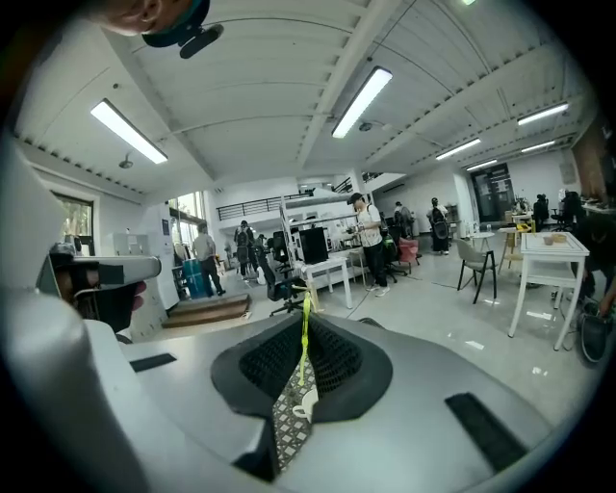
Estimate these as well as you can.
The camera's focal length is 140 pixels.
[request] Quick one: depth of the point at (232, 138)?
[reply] 1.80 meters
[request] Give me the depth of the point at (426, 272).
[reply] 2.35 meters
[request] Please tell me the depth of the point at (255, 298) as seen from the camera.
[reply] 2.97 meters
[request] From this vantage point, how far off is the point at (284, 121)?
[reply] 1.75 meters
